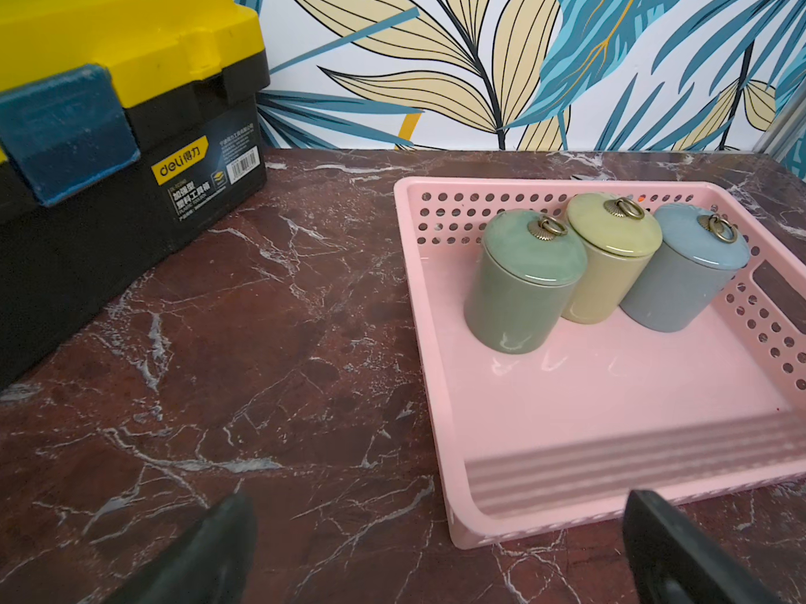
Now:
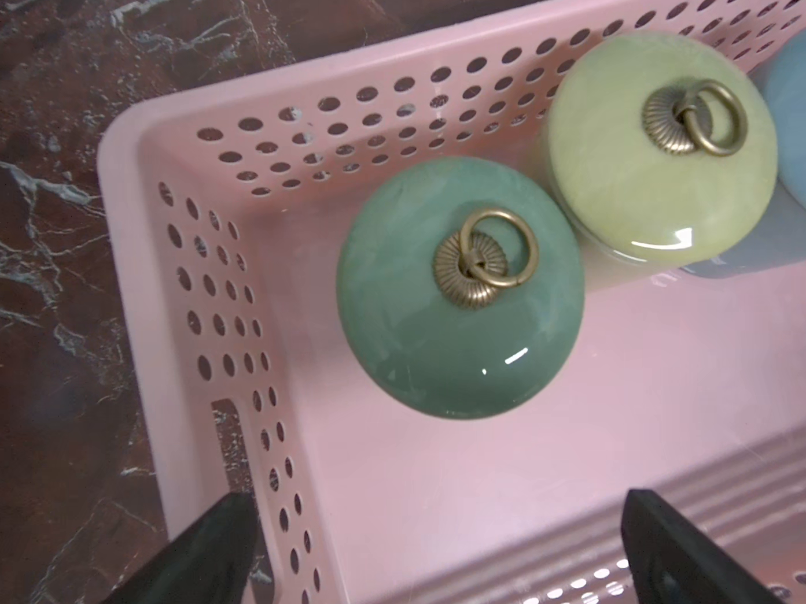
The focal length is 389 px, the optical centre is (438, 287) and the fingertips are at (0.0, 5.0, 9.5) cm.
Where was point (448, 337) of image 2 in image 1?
[535, 247]
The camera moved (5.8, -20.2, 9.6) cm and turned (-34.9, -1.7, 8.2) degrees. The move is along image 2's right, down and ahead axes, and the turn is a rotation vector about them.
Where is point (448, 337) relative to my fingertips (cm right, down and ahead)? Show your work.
In image 1: (535, 247)
Lens distortion: small
With the camera's turn undone = (535, 247) rotated by (34.9, 1.7, -8.2) degrees = (552, -72)
Parallax in y = -72 - 337 = -409 px
Pixels from centre = -72 - 287 = -359 px
Depth = (focal length * move down - pixels from centre * move ahead) / parallax = (389 * (-20.2) - (-359) * 9.6) / (-409) = (-7857.8 - (-3446.4)) / (-409) = -4411.4 / (-409) = 10.8 cm
Right of the camera = (x - centre x) * depth / focal length = (448 - 438) * 10.8 / 389 = 0.3 cm
Down from the camera = (y - centre y) * depth / focal length = (337 - 287) * 10.8 / 389 = 1.4 cm
Offset = (right, down, depth) - fingertips = (0.3, 1.4, 10.8) - (0.0, 5.0, 9.5) = (0.3, -3.6, 1.3) cm
Between the fingers? no
